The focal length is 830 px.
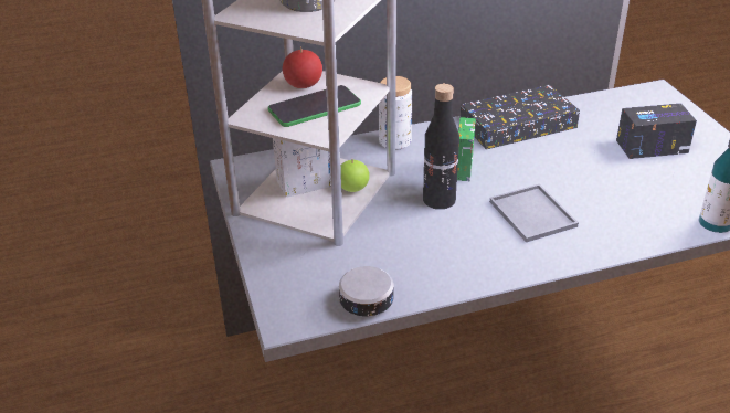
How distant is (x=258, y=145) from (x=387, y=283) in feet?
2.359

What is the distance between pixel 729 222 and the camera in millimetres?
1417

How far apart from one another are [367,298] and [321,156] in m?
0.336

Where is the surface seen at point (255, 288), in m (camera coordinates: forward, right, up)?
(1.338, -0.175, -0.131)

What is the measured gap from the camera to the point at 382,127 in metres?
1.625

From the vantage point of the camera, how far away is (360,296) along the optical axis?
1268 mm

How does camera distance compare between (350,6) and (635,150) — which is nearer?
(350,6)

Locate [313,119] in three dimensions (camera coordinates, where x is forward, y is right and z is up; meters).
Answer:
(1.382, -0.086, 0.144)

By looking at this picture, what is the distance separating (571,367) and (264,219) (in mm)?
1026

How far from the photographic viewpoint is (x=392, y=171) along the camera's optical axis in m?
1.574

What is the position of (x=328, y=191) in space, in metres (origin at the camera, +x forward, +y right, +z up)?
(1.532, -0.067, 0.027)

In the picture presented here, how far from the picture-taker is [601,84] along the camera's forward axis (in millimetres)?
2101

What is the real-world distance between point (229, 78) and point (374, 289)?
2.337 feet

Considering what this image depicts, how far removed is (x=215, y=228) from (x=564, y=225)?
0.902 m

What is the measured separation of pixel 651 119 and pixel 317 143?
675 mm

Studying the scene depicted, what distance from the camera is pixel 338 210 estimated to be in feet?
4.500

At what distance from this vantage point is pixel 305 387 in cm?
208.0

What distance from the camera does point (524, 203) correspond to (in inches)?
58.99

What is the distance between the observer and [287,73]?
143.2 centimetres
